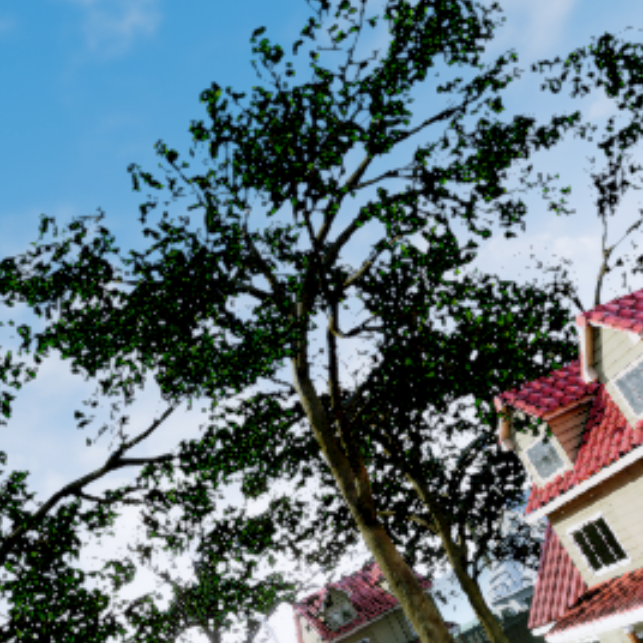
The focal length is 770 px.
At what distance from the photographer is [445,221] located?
44.3 metres

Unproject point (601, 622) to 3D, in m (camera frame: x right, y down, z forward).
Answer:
(6.66, 7.06, 18.96)

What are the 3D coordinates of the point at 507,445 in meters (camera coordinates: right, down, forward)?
(5.57, 3.58, 23.34)

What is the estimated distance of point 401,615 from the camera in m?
54.3

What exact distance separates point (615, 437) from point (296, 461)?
2506 centimetres

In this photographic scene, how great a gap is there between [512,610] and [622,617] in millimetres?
52103

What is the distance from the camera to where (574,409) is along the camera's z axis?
22042mm

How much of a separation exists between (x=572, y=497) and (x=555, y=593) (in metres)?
6.42

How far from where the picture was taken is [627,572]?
20.6 m

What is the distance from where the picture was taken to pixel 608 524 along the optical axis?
20.7 m

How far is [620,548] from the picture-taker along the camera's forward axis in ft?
67.9

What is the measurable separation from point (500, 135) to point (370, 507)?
77.4 feet

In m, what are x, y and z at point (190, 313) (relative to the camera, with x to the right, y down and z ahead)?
(-5.02, -0.45, 29.66)

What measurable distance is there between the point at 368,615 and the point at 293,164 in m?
39.4

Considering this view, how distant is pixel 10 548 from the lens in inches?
572

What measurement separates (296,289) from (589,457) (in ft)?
32.5

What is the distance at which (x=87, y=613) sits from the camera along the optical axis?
14326 millimetres

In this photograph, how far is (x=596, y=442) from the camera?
20.3 meters
